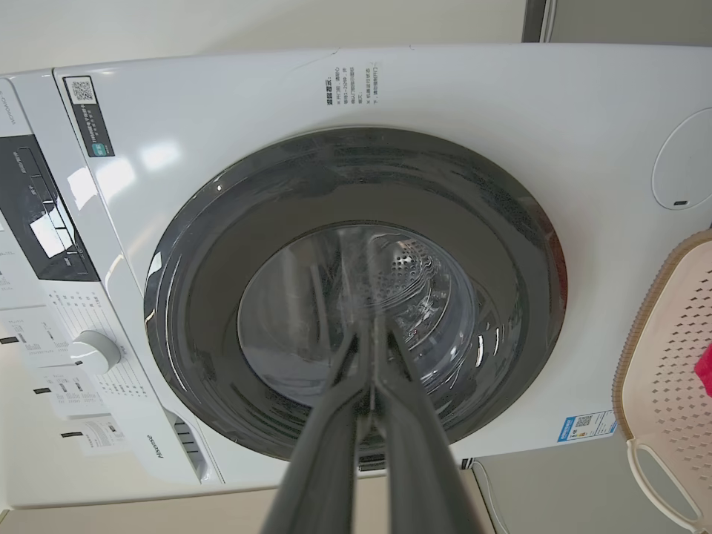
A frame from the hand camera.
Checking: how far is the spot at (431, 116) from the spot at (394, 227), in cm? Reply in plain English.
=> The spot at (431, 116) and the spot at (394, 227) sit about 11.3 cm from each other.
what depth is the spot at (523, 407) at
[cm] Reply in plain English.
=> The z-distance from the camera to the spot at (523, 407) is 56.8 cm.
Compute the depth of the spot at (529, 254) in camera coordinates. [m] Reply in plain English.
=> The spot at (529, 254) appears at a camera distance of 0.397 m.
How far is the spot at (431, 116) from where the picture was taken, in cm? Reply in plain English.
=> The z-distance from the camera to the spot at (431, 116) is 36.3 cm.
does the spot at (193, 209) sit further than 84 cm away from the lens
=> nope
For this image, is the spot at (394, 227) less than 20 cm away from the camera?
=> nope
